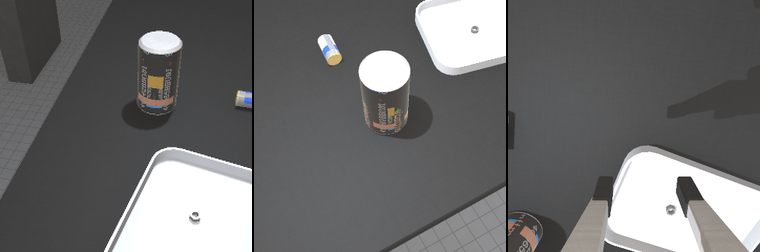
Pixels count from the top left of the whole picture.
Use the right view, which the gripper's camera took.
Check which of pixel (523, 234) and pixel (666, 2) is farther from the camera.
pixel (523, 234)

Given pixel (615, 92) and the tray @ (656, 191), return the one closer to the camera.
pixel (615, 92)

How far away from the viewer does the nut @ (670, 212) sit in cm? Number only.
25.9

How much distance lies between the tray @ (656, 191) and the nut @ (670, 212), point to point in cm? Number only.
4.0

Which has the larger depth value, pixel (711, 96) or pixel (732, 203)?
pixel (732, 203)

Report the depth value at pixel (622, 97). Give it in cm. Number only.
21.6

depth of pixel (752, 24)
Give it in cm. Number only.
19.2

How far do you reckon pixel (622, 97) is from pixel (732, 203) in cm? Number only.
22.3

